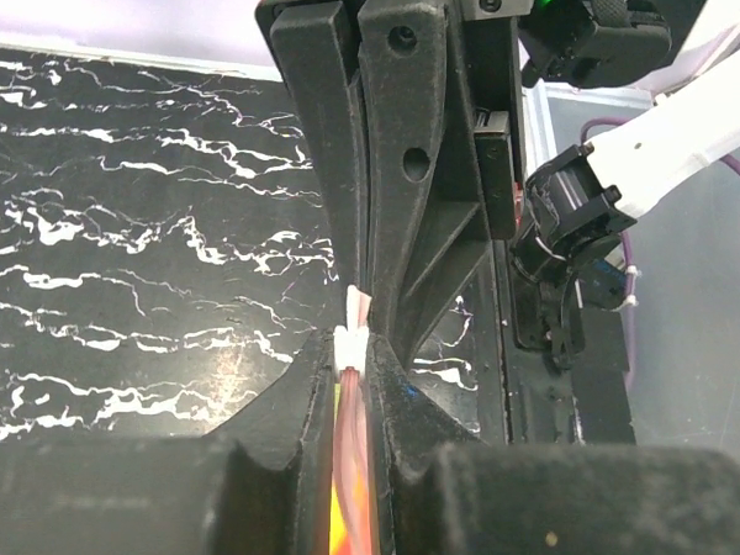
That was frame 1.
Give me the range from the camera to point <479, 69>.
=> 16.7 centimetres.
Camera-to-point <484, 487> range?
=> 3.1 centimetres.
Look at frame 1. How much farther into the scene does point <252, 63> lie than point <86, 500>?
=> 65.2 centimetres.
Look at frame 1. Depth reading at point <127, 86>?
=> 60.1 centimetres.
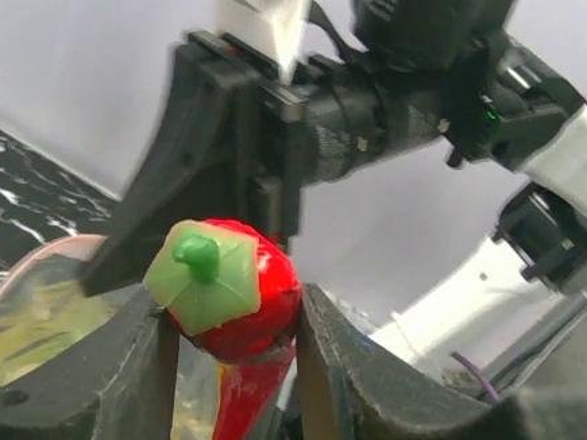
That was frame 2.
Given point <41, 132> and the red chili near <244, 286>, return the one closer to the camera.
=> The red chili near <244, 286>.
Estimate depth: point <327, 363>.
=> 9.5 centimetres.
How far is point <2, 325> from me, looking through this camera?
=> 22.9 centimetres.
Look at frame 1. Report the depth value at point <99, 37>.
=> 63.7 centimetres.
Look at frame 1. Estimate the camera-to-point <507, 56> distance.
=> 16.1 centimetres.
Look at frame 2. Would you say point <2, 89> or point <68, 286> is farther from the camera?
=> Point <2, 89>.
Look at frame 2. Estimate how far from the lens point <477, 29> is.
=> 28.2 centimetres.
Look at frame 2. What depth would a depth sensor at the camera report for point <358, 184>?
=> 81.6 centimetres.
